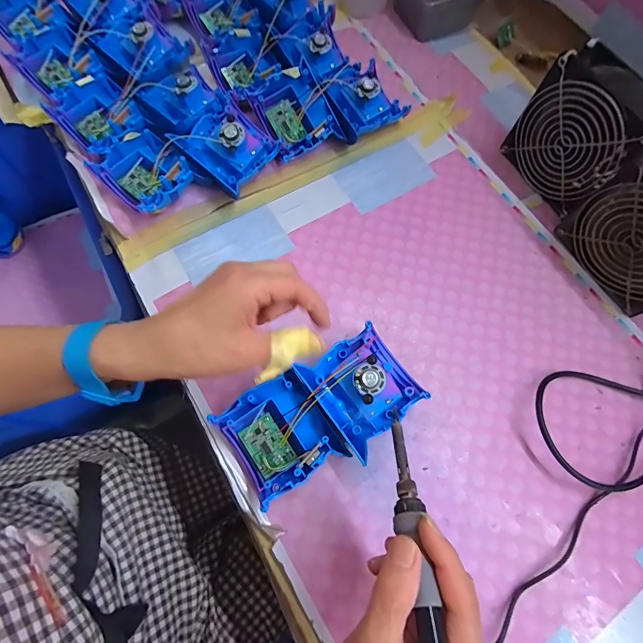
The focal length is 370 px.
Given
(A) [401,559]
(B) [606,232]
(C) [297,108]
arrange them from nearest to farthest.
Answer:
(A) [401,559] < (B) [606,232] < (C) [297,108]

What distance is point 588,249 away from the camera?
0.380 meters

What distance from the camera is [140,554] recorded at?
36.3 cm

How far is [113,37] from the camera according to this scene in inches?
16.25

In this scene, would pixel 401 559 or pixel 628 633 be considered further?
pixel 628 633

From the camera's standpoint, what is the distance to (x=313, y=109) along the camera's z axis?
0.409 metres

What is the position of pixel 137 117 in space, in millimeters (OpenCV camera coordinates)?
(-191, -211, 383)

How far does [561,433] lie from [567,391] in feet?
0.135

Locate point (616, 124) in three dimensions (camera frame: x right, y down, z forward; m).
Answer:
(0.262, -0.175, 0.328)

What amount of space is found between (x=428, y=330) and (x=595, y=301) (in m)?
0.183

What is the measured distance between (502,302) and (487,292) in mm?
18

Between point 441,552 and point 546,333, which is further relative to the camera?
point 546,333

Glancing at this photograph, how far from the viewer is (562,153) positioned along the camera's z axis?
1.245 feet

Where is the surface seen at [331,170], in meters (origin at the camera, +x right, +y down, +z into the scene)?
(0.012, -0.173, 0.423)

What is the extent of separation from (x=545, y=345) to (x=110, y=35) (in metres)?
0.569

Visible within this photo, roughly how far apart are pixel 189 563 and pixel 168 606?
0.128 feet

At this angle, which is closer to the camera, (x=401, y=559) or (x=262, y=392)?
(x=401, y=559)

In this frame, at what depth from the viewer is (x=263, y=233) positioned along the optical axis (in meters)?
0.387

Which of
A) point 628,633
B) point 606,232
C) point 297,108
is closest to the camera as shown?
point 628,633

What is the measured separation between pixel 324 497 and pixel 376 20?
60.1 cm

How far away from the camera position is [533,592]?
288 mm

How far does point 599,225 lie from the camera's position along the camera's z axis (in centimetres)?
35.8

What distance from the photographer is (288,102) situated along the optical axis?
1.320 ft
